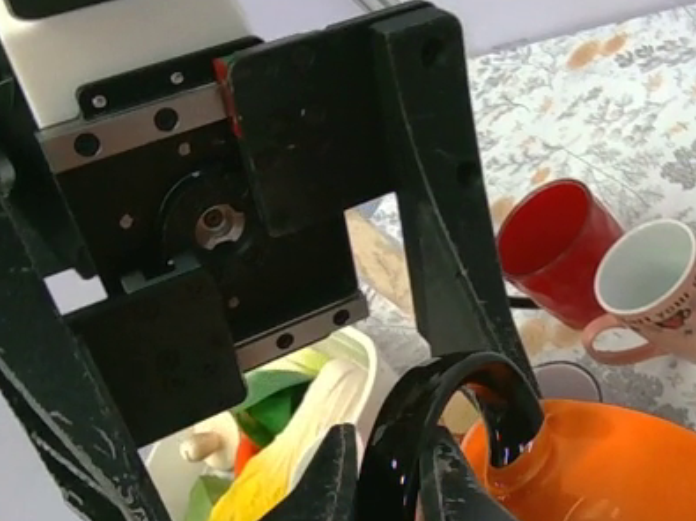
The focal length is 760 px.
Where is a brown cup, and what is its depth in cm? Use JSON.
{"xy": [661, 287], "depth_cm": 47.8}
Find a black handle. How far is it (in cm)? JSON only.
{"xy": [485, 375], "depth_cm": 15.0}
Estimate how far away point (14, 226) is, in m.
0.167
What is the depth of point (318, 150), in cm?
20.4
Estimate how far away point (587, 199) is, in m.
0.542
